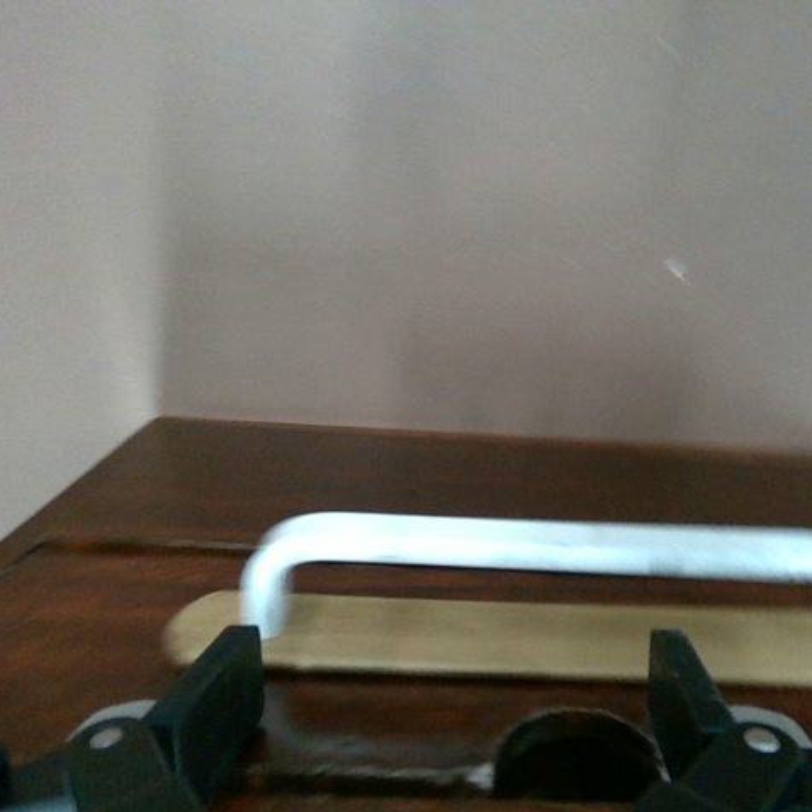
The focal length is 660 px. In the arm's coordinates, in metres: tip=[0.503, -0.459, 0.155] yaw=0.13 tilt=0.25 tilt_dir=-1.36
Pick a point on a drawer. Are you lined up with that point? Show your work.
Drawer: pixel (544, 637)
Going straight down, the gripper lands at: (457, 619)
Error right in the image ≈ 0.024 m
Error up in the image ≈ -0.005 m
Image right, in the arm's axes = (cos(yaw), sin(yaw)) = (cos(0.13), sin(0.13)) = (0.992, 0.130)
Image up, in the arm's axes = (-sin(yaw), cos(yaw)) = (-0.130, 0.992)
Move = error right × image right + error up × image up = 0.024 × (0.992, 0.130) + (-0.005) × (-0.130, 0.992) = (0.024, -0.002) m
Goal = tip + move = (0.503, -0.459) + (0.024, -0.002) = (0.527, -0.461) m
Distance to move = √(0.024² + (-0.002)²) = 0.024 m
Lined up (within 0.02 m)? 0.024 ≥ 0.02, so no
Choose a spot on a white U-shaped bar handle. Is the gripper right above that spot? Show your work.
White U-shaped bar handle: pixel (566, 552)
Going straight down, the gripper lands at: (457, 619)
Error right in the image ≈ 0.029 m
Error up in the image ≈ 0.027 m
Image right, in the arm's axes = (cos(yaw), sin(yaw)) = (cos(0.13), sin(0.13)) = (0.992, 0.130)
Image up, in the arm's axes = (-sin(yaw), cos(yaw)) = (-0.130, 0.992)
Move = error right × image right + error up × image up = 0.029 × (0.992, 0.130) + 0.027 × (-0.130, 0.992) = (0.025, 0.031) m
Goal = tip + move = (0.503, -0.459) + (0.025, 0.031) = (0.528, -0.428) m
Distance to move = √(0.025² + 0.031²) = 0.040 m
Lined up (within 0.02 m)? 0.040 ≥ 0.02, so no
